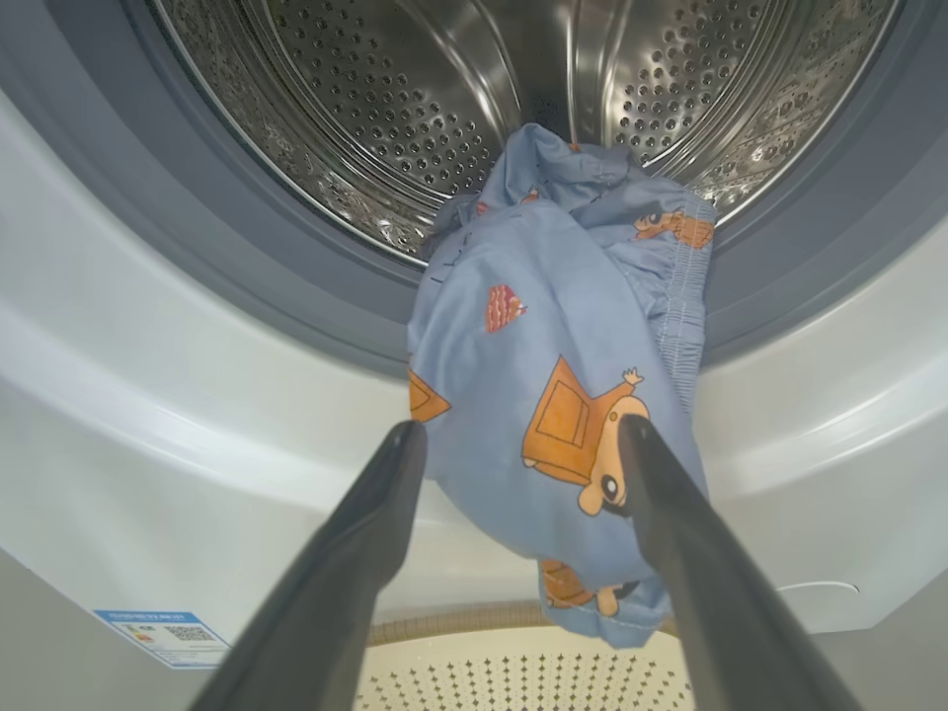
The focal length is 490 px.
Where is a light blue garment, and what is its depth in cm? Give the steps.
Pixel: (556, 327)
Endpoints: (411, 379), (692, 390)
Size in the image = √((692 − 411)² + (390 − 379)²) = 281 px
Physical size ≈ 10.2 cm
Distance = focal length × physical size ÷ size in the image = 490 × 10.2 ÷ 281 = 17.8 cm
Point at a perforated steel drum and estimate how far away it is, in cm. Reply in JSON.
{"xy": [745, 65], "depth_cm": 43.5}
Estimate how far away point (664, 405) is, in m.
0.16
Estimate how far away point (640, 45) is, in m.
0.43
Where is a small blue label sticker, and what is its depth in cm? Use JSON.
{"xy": [174, 635], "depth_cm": 31.7}
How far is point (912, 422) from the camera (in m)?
0.21
